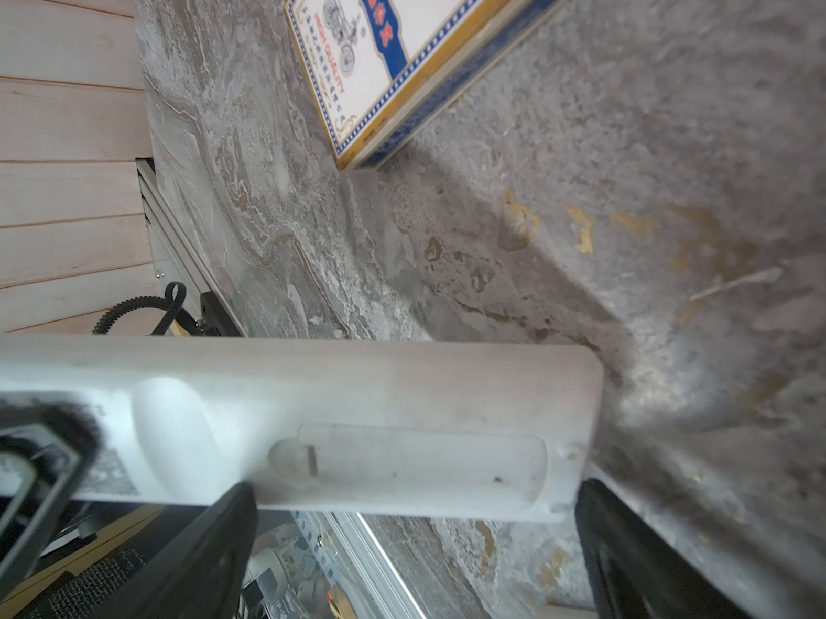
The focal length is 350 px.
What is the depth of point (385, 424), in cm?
8.3
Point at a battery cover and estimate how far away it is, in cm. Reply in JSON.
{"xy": [424, 460], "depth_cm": 8.4}
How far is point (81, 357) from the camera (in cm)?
8.7
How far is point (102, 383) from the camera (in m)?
0.084
